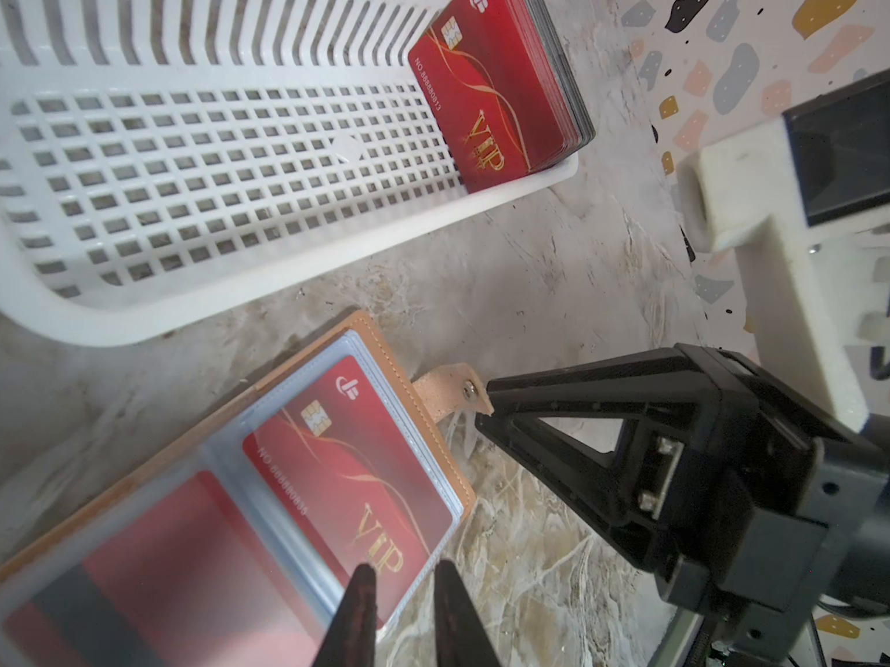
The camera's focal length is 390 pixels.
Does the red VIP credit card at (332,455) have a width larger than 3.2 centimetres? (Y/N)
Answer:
Y
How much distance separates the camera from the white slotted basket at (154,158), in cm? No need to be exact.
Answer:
13 centimetres
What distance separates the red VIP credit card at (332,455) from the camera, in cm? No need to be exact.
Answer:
14 centimetres
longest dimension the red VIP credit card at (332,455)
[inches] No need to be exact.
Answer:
3 inches
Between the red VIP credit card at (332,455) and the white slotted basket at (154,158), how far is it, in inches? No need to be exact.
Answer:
4 inches
